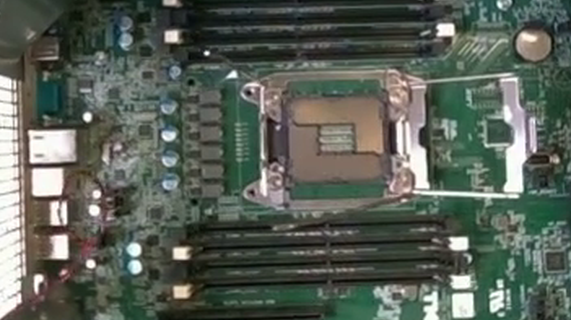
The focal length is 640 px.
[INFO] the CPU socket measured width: 0.087 m
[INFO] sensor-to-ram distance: 0.359 m
